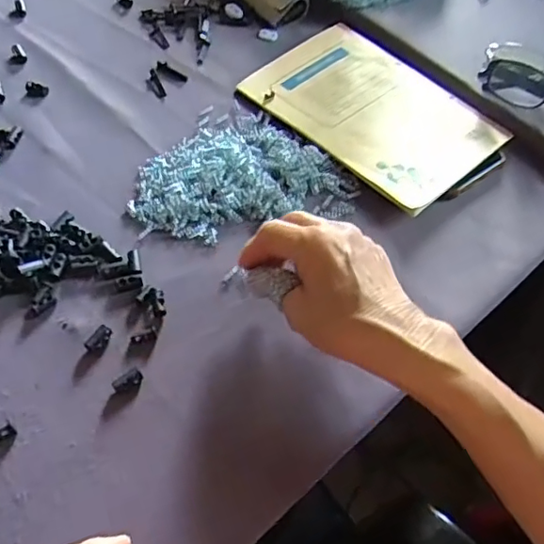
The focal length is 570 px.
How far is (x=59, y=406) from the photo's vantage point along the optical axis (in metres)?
0.342

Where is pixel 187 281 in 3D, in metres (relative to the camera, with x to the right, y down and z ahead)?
(-0.059, 0.007, 0.400)

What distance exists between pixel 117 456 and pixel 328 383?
0.435ft

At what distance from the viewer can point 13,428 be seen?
33.1cm

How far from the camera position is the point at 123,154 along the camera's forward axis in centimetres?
46.8

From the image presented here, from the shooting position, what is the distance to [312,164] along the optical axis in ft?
1.524

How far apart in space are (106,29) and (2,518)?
45.7 centimetres

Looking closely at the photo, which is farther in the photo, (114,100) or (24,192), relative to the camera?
(114,100)

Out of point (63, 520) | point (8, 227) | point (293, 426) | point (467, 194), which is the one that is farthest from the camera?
point (467, 194)

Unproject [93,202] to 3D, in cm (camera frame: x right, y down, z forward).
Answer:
(-13.5, -5.3, 43.3)

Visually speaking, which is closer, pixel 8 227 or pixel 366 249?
pixel 366 249

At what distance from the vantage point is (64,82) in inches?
20.35

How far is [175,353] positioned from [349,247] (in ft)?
0.439

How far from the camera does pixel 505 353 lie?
0.761 m

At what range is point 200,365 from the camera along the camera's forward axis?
1.197 feet

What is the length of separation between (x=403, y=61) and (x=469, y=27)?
0.105m

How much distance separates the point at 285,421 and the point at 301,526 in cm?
17.9

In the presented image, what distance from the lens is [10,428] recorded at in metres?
0.329

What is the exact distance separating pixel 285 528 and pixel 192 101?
38.0 centimetres

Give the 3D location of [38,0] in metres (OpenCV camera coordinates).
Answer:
(-0.240, -0.279, 0.585)

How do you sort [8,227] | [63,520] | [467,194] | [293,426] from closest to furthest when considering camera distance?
[63,520] → [293,426] → [8,227] → [467,194]

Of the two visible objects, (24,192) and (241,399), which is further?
(24,192)

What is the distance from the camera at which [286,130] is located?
19.45 inches
